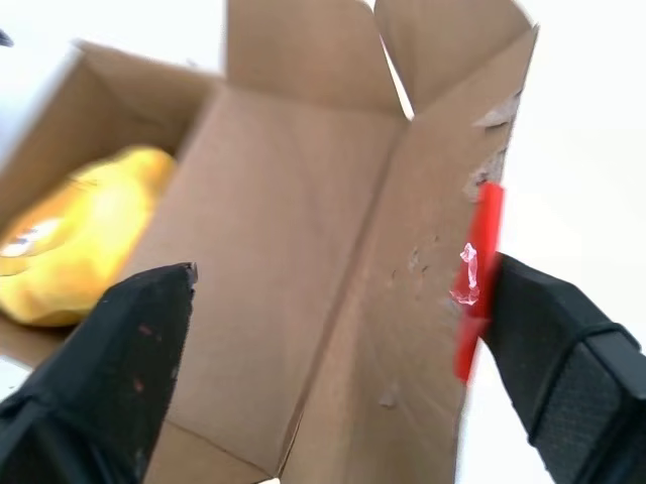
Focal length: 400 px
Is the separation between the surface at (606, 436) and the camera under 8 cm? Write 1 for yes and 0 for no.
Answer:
1
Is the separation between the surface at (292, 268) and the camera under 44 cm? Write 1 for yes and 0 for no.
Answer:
1
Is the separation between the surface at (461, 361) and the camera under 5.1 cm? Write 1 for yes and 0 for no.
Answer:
0
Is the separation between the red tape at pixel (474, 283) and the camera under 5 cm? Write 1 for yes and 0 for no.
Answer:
0
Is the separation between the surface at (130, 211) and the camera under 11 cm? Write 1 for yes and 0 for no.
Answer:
0
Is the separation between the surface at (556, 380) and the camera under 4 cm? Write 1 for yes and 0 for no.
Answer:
0
